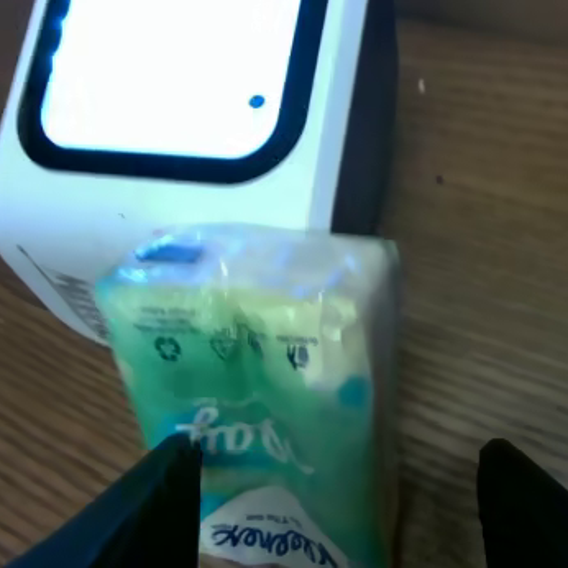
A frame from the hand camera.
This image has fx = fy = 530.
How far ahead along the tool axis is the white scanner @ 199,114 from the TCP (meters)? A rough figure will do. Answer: I'd say 0.05 m.
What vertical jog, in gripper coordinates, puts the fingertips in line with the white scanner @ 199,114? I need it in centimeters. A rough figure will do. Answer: The up/down move of the end effector in its own frame that lines it up with the white scanner @ 199,114 is 5 cm up.
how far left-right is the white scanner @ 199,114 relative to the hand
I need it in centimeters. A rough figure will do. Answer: For the white scanner @ 199,114: 3 cm to the left.
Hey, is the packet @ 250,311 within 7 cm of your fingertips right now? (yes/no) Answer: yes
